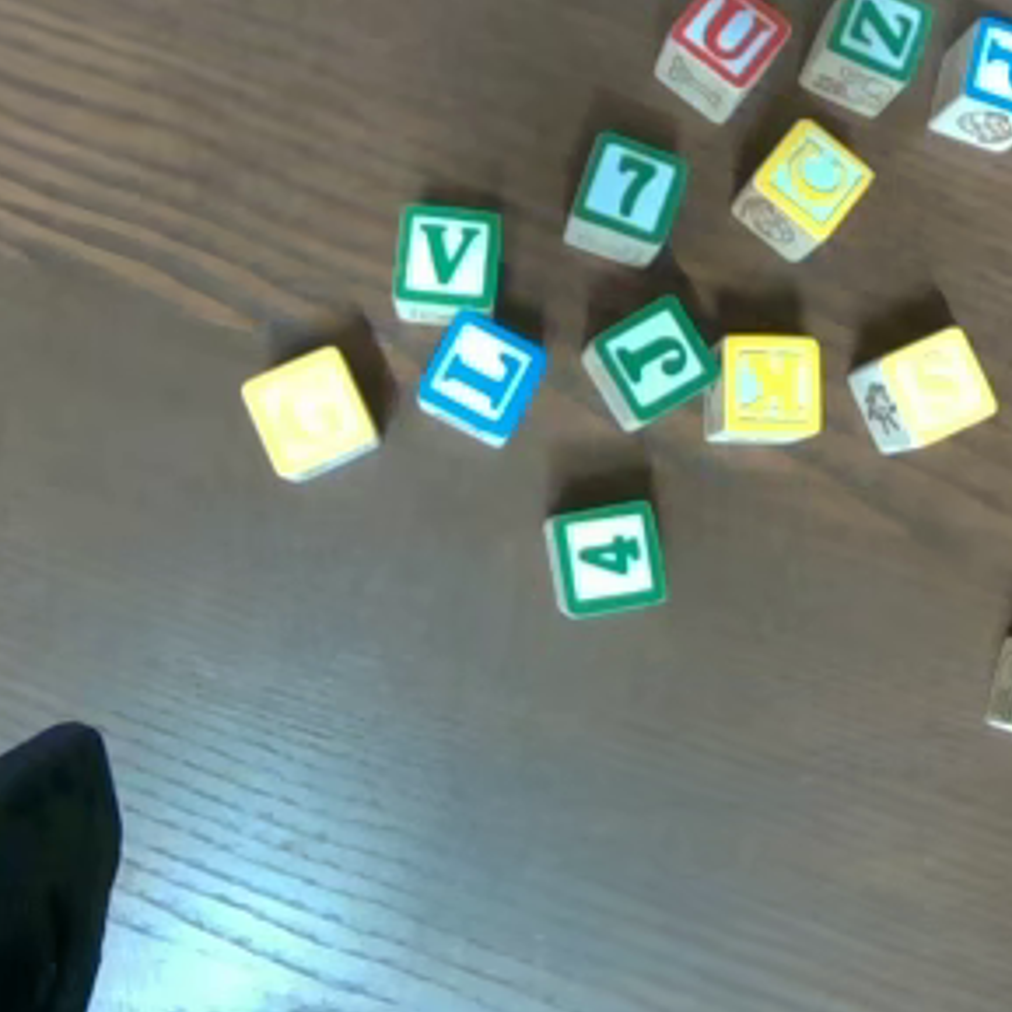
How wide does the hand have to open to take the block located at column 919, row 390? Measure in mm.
38 mm
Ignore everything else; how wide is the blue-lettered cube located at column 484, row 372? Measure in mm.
31 mm
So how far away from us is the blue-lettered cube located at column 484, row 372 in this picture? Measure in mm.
338 mm
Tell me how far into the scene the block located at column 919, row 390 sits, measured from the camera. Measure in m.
0.354 m
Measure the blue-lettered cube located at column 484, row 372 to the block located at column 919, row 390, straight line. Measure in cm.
13.4 cm
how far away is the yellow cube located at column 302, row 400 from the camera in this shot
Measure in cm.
33.1 cm
